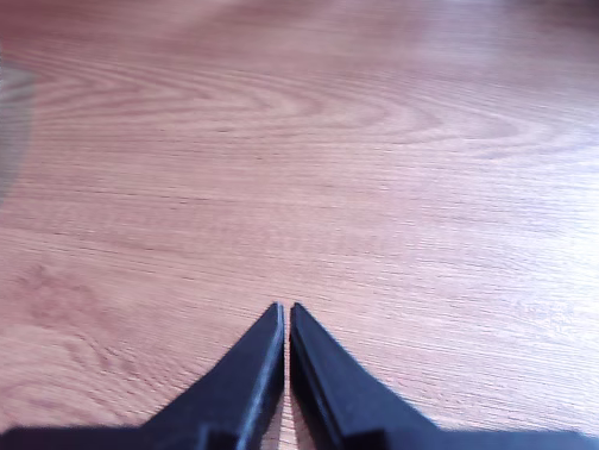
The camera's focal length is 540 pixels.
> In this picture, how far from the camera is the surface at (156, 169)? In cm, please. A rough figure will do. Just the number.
27
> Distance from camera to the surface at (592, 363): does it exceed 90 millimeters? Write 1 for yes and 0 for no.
1
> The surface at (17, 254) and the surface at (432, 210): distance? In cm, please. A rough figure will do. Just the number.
19
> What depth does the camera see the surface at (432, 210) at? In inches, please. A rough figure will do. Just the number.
10
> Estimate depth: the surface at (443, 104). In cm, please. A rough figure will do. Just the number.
29
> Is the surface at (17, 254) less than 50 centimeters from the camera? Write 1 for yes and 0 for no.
1
